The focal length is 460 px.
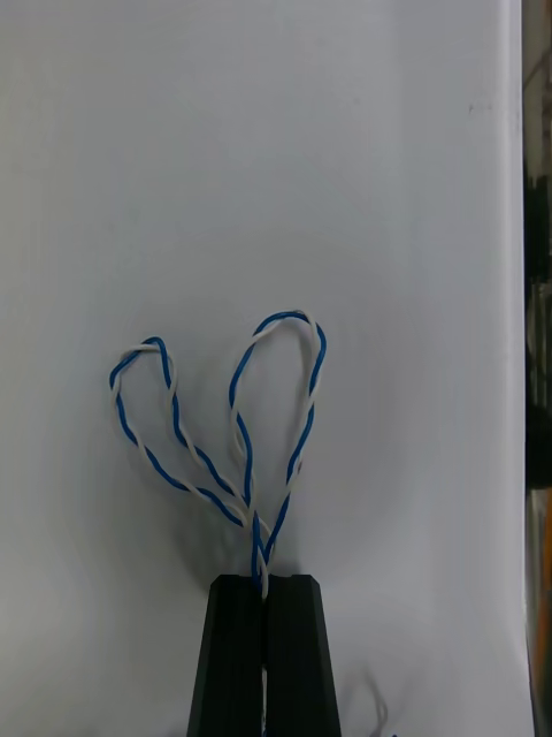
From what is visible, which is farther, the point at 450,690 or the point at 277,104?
the point at 450,690

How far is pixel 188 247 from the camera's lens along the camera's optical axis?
9.4 centimetres

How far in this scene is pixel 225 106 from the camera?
8.9cm

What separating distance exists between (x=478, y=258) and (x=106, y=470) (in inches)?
3.74

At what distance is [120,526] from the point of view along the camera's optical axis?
10.5 cm

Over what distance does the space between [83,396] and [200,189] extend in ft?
0.17

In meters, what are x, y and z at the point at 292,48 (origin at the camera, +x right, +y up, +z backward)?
(0.005, 0.062, -0.088)

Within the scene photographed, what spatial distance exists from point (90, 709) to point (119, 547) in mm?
46

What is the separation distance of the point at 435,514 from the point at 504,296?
5.3cm

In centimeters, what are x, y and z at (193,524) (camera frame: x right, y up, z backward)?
(-1.7, -3.7, -10.6)

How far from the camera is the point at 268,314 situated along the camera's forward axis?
0.321 ft

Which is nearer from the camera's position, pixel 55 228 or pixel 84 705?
pixel 55 228

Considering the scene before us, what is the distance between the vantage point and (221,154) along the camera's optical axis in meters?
0.09

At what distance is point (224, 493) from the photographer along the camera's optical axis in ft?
0.34

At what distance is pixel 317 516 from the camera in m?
0.11

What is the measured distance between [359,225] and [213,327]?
0.124 ft

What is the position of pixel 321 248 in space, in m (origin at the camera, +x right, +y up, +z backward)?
(0.012, 0.025, -0.096)

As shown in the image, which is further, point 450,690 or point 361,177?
point 450,690

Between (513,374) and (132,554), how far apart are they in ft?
0.32

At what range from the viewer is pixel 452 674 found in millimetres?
117

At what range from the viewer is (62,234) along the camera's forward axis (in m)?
0.09
